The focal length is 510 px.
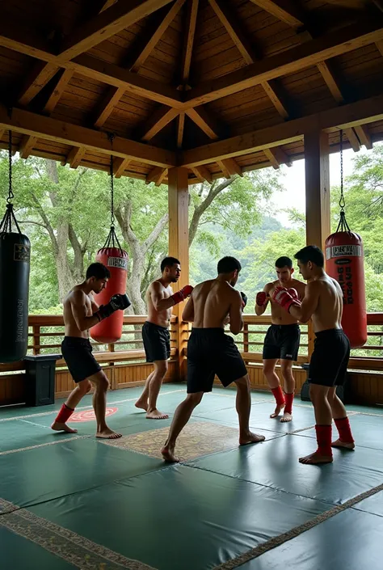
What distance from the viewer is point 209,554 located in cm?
232

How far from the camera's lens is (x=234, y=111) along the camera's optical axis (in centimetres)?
745

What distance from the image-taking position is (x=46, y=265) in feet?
47.6

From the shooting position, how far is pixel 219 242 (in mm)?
16031

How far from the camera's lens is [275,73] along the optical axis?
229 inches

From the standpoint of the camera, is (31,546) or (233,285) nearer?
(31,546)

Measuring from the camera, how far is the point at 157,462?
382cm

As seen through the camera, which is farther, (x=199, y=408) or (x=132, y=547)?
(x=199, y=408)

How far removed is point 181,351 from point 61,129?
385cm

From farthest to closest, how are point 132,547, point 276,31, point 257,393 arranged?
point 257,393 > point 276,31 > point 132,547

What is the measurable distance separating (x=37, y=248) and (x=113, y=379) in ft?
25.8

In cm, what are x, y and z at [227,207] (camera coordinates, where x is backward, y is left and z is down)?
(-1516, -107, -231)

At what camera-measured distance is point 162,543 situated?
8.00 ft

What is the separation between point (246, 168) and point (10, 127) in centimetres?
375

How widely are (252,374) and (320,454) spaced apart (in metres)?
3.83

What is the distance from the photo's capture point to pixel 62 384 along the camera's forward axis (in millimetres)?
6961

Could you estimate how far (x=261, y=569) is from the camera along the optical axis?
2176 mm

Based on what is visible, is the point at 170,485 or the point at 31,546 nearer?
the point at 31,546

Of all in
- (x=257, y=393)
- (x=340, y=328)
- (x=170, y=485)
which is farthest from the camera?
(x=257, y=393)

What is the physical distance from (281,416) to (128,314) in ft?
32.9

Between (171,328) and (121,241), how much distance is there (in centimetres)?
743

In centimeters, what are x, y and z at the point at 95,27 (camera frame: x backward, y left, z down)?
(-473, 89, -239)

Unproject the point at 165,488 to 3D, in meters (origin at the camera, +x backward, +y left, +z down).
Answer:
(-3.24, 0.17, 1.29)
